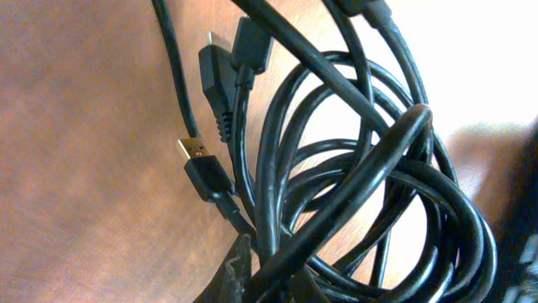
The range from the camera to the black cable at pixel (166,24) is 15 centimeters.
